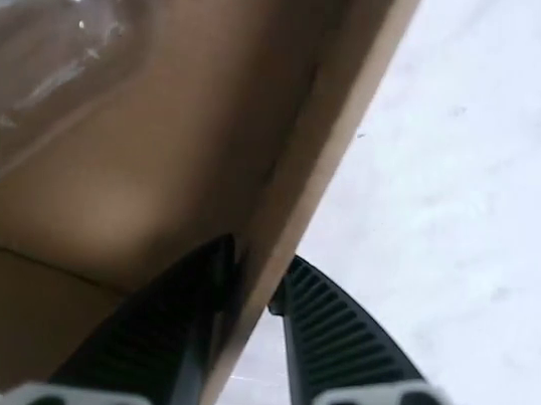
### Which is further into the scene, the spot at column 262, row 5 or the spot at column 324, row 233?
The spot at column 324, row 233

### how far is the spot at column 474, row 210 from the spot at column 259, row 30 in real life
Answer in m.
0.093 metres

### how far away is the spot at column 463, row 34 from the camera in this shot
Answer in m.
0.137 metres

